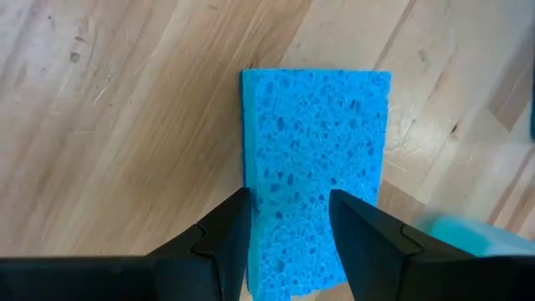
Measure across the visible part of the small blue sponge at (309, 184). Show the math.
True size ≈ 5.9 cm
Opposite edges: (244, 184), (379, 184)
Size in the image = 379 - 244 = 135 px
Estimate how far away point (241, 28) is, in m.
0.10
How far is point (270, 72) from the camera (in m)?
0.10
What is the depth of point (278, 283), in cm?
11.5
